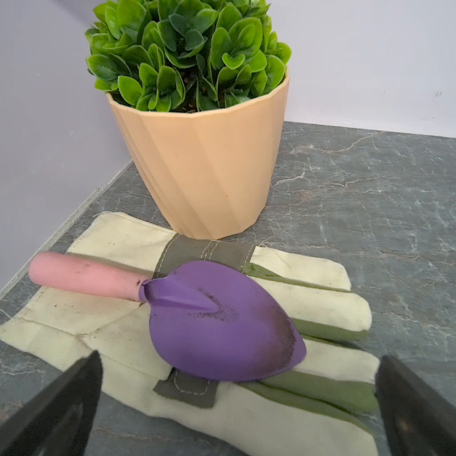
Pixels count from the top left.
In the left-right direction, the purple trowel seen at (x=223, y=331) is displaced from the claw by 0.4 cm left.
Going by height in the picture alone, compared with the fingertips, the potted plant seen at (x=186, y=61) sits higher.
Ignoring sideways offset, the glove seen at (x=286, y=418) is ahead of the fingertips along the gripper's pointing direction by 2.9 cm.
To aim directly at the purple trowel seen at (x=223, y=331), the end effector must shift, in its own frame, down.
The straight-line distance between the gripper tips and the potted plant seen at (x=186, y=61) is 16.8 cm.
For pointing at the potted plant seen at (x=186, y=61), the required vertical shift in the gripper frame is up.
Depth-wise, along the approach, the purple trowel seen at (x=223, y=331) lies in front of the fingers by 6.4 cm.
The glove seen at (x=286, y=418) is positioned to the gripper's right.
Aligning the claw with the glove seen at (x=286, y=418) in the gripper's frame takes 3.1 cm right and 7.5 cm down.
